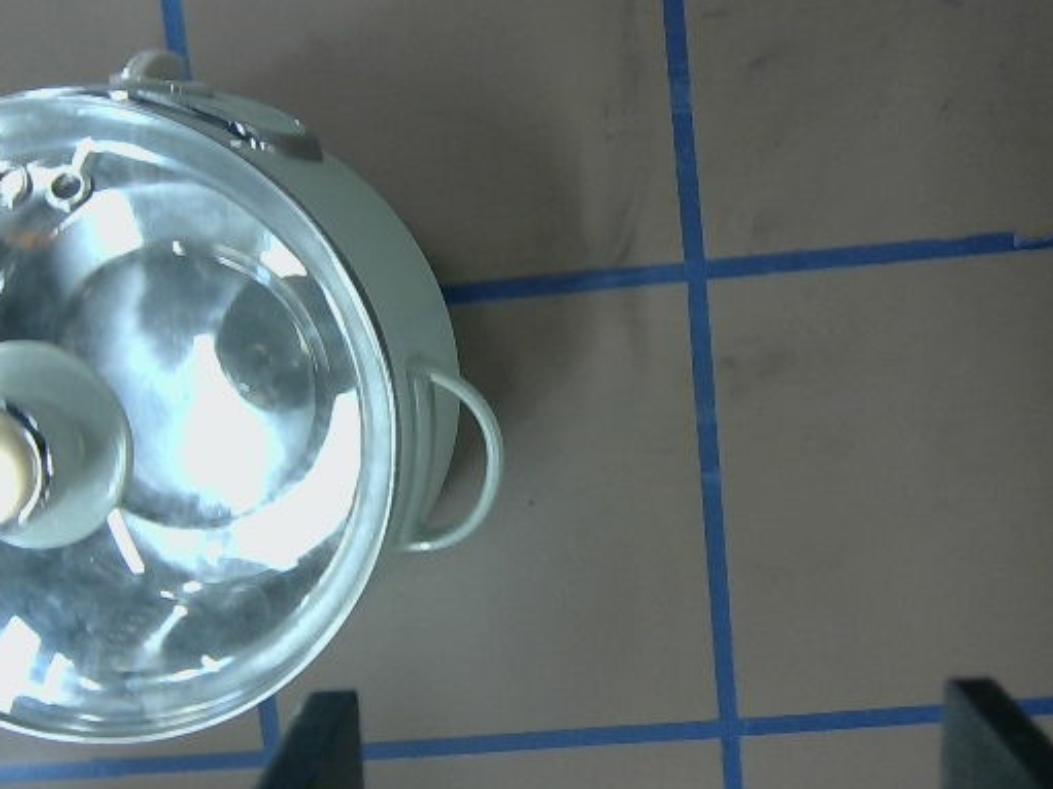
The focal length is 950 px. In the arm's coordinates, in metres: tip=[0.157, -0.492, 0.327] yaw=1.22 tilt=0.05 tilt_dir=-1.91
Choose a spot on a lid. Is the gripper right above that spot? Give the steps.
Lid: at (153, 402)
Going straight down, the gripper lands at: (631, 405)
Error right in the image ≈ -0.197 m
Error up in the image ≈ 0.017 m
Image right, in the arm's axes = (cos(yaw), sin(yaw)) = (cos(1.22), sin(1.22)) = (0.344, 0.939)
Image up, in the arm's axes = (-sin(yaw), cos(yaw)) = (-0.939, 0.344)
Move = error right · image right + error up · image up = -0.197 · (0.344, 0.939) + 0.017 · (-0.939, 0.344) = (-0.084, -0.179) m
Goal = tip + move = (0.157, -0.492) + (-0.084, -0.179) = (0.073, -0.671) m
Length of the move = √((-0.084)² + (-0.179)²) = 0.198 m
Lined up (within 0.02 m)? 0.198 ≥ 0.02, so no
